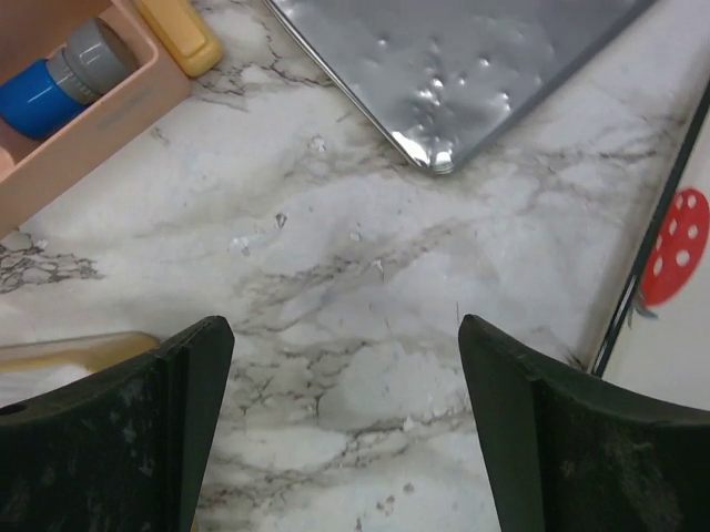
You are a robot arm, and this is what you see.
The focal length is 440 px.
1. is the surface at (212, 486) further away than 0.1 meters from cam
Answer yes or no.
Yes.
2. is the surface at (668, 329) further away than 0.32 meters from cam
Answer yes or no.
No.
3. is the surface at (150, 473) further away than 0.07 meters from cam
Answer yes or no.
Yes.
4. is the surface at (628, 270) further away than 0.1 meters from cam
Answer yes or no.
Yes.
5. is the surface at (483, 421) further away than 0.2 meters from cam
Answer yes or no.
No.
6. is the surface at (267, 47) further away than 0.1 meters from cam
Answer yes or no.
Yes.
